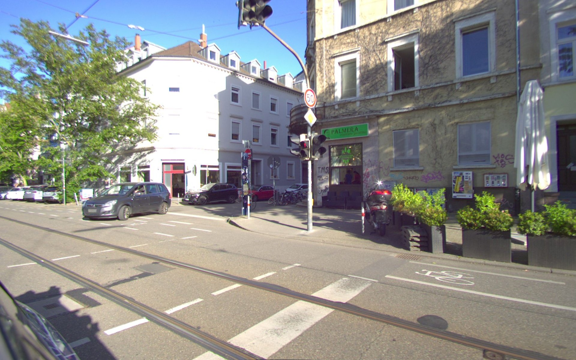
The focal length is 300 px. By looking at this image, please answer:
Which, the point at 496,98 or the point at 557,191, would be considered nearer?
the point at 557,191

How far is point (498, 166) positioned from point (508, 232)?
6716mm

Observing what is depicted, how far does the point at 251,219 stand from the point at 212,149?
1668cm

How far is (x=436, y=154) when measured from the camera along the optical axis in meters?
12.5

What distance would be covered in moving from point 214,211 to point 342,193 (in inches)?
289

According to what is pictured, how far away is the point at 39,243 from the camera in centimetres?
779

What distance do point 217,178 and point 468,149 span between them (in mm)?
21540

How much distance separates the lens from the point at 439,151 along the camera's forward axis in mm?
12409

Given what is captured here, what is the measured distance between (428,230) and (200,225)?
25.2 feet

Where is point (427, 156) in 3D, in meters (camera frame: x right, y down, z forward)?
(6.11, -0.94, 12.67)

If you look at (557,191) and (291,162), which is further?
(291,162)

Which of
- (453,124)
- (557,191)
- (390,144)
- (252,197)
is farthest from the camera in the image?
(252,197)

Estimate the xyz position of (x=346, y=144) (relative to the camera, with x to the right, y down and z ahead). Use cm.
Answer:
(310, -167, 1474)

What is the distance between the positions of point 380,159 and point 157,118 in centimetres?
1978

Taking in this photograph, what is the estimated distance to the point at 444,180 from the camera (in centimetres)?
1232

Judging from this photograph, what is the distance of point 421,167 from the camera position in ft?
41.9

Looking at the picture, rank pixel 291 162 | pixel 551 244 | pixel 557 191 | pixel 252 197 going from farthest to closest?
pixel 291 162 > pixel 252 197 > pixel 557 191 > pixel 551 244

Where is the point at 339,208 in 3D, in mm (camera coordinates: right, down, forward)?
(2741, 1389, 14788)

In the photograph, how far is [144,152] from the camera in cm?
2692

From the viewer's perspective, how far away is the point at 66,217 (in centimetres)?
1441

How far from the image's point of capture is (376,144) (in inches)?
548

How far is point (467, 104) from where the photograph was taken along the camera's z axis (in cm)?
1181
